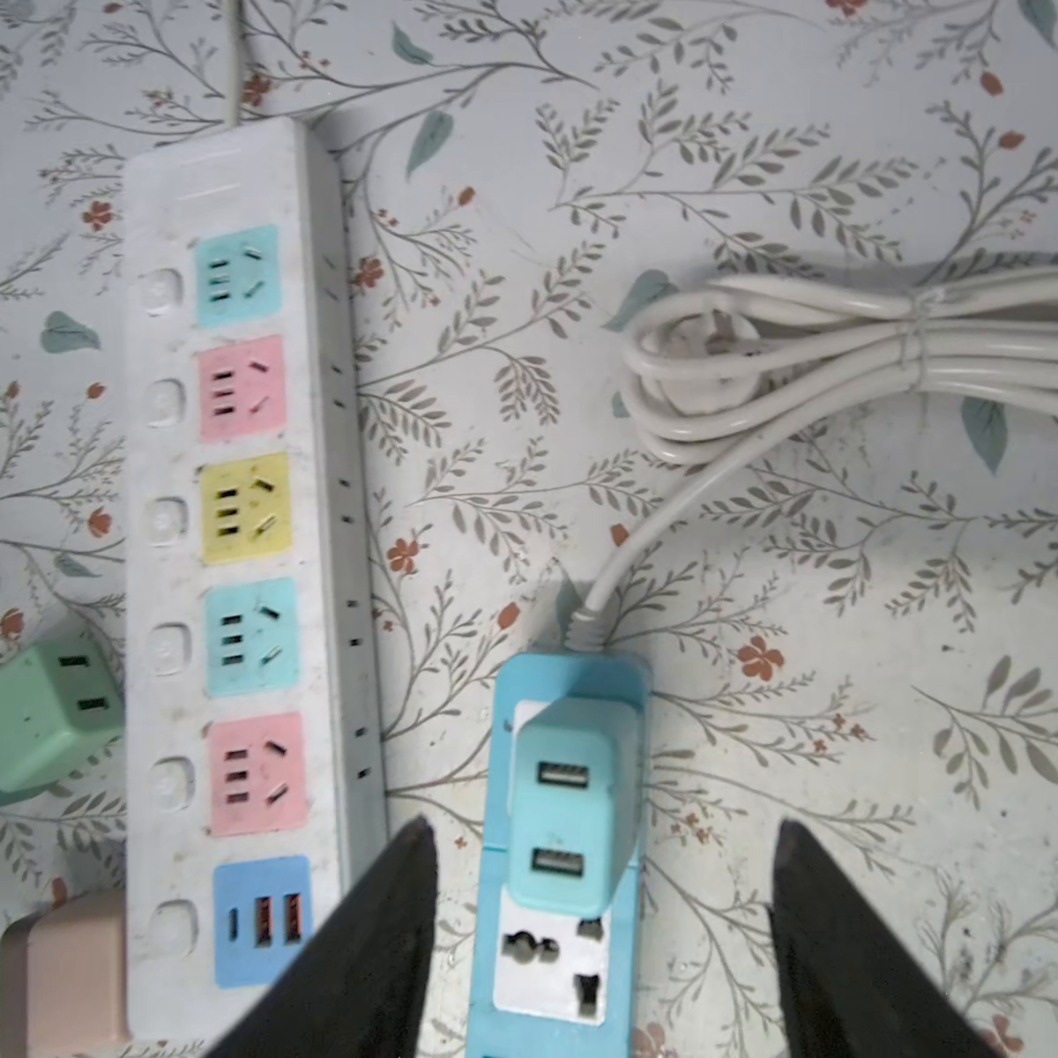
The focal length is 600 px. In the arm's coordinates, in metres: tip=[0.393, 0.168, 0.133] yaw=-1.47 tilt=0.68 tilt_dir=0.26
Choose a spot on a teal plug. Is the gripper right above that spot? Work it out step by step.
Teal plug: pixel (579, 740)
Where the gripper would land: (623, 789)
Gap right in the picture: about -0.010 m
Gap up in the picture: about 0.010 m
Picture right, in the arm's axes = (cos(yaw), sin(yaw)) = (cos(-1.47), sin(-1.47)) = (0.101, -0.995)
Picture up, in the arm's axes = (-sin(yaw), cos(yaw)) = (0.995, 0.101)
Move = gap right * picture right + gap up * picture up = -0.010 * (0.101, -0.995) + 0.010 * (0.995, 0.101) = (0.009, 0.011) m
Target = tip + move = (0.393, 0.168) + (0.009, 0.011) = (0.402, 0.179) m
Distance to move = sqrt(0.009^2 + 0.011^2) = 0.014 m
Lined up (within 0.02 m)? 0.014 < 0.02, so yes
